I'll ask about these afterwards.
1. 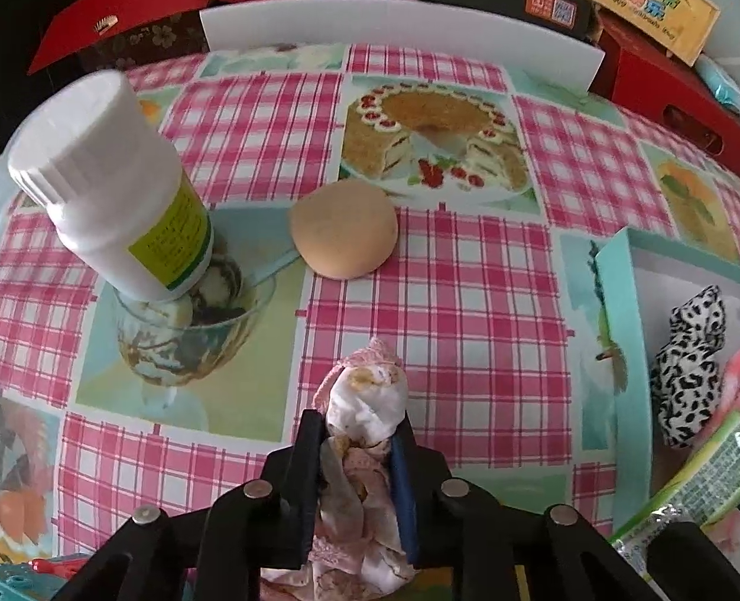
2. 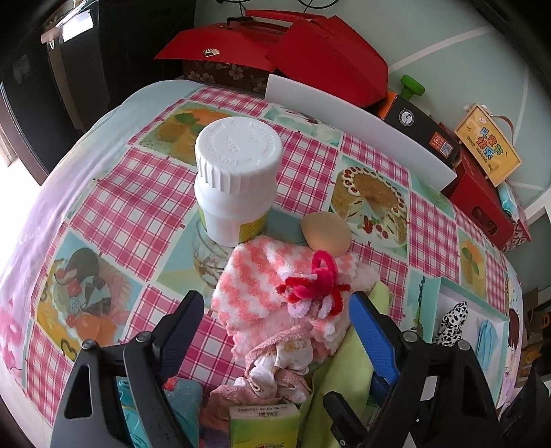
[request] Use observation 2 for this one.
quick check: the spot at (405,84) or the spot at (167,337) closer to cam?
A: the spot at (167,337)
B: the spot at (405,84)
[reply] A
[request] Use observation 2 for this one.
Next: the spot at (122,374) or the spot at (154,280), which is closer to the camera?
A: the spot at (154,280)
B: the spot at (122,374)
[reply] B
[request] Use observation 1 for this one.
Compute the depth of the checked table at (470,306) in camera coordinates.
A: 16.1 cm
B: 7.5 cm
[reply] A
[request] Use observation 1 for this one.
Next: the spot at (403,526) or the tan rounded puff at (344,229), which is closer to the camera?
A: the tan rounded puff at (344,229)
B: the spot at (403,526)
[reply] B
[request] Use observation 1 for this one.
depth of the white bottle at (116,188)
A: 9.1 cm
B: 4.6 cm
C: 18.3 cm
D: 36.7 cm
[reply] A
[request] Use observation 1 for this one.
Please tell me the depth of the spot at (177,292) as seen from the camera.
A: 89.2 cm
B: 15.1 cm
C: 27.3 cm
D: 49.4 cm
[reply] B
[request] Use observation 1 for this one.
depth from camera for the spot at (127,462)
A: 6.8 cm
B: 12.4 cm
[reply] B
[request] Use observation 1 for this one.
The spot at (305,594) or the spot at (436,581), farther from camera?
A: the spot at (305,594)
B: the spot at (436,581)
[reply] B
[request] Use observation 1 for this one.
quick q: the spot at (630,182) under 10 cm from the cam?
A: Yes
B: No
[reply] B
